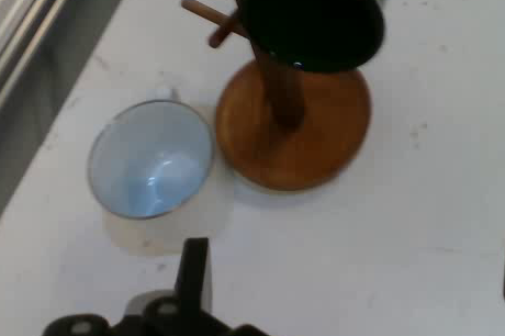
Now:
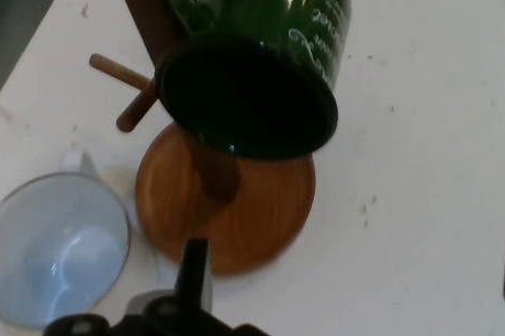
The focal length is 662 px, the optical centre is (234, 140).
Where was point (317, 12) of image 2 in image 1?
out of view
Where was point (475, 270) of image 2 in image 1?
out of view
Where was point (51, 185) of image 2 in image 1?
[148, 111]
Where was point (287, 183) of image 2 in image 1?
[346, 113]
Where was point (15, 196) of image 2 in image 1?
[120, 119]
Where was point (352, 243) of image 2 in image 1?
[404, 162]
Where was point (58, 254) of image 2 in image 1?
[152, 174]
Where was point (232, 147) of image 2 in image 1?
[298, 64]
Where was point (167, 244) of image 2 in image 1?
[241, 165]
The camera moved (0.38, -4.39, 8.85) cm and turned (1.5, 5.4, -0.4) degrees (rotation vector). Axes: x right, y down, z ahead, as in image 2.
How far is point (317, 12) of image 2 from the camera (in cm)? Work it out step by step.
In image 1: out of view, so can't triangulate
Depth by eye ≈ 31.0 cm
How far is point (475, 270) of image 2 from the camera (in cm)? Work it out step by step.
In image 1: out of view, so can't triangulate
Depth by eye ≈ 48.9 cm
